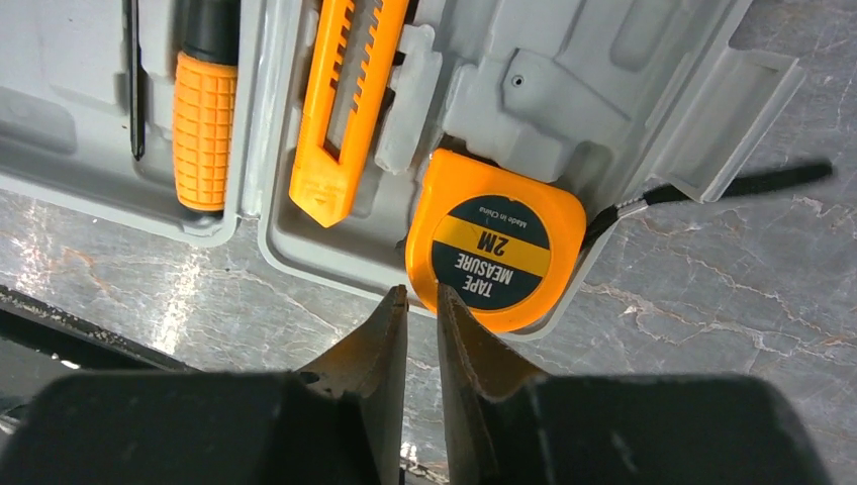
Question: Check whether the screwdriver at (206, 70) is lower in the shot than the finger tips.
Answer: nope

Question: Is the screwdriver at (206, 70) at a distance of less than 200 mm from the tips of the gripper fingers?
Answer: yep

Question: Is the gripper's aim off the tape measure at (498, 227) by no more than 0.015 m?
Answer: nope

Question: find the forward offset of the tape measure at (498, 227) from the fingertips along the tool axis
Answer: 12 mm

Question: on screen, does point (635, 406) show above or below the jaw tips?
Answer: below

